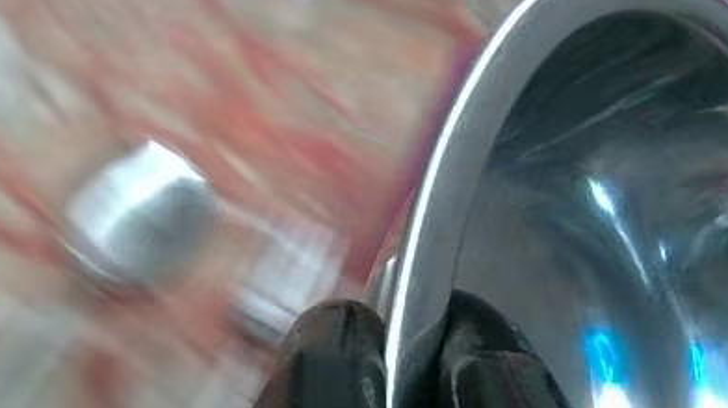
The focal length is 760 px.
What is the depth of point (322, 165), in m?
0.313
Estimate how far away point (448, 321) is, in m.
0.084
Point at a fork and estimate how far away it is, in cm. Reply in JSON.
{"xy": [277, 286], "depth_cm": 24.8}
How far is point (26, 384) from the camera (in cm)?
18.9
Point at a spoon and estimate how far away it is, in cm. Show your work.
Position in the image: (136, 217)
Edges: (101, 169), (179, 273)
Size in the image = √((179 - 101)² + (273 - 169)²) = 130 px
True size ≈ 3.9 cm
Distance = focal length × true size / size in the image = 760 × 3.9 / 130 = 22.8 cm
